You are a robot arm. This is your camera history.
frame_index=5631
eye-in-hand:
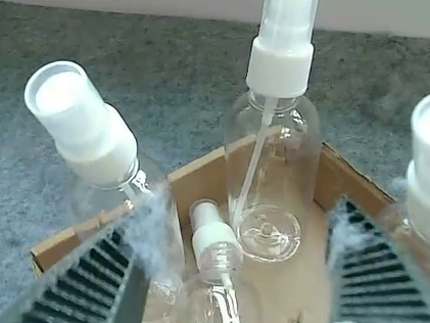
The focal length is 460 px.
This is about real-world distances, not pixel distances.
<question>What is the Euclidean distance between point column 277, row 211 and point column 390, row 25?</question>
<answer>223mm</answer>
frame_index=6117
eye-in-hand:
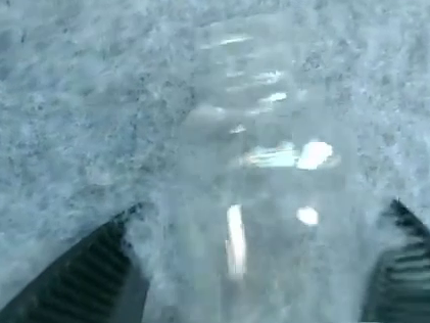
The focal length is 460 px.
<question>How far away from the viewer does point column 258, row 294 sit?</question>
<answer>120mm</answer>
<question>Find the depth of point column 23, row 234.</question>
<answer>100mm</answer>
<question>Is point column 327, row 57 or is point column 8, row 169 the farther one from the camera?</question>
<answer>Point column 327, row 57</answer>
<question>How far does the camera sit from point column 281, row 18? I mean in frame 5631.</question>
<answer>159mm</answer>
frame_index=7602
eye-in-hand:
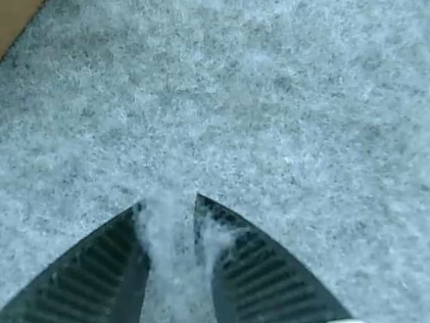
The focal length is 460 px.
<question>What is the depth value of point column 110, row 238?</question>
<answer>114mm</answer>
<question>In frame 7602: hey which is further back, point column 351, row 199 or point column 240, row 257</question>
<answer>Point column 351, row 199</answer>
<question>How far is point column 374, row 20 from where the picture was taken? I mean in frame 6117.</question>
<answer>121mm</answer>
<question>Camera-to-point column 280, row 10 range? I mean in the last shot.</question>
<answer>133mm</answer>
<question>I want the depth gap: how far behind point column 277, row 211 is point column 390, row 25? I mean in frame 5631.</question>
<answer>144mm</answer>
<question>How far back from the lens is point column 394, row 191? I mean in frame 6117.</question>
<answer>137mm</answer>
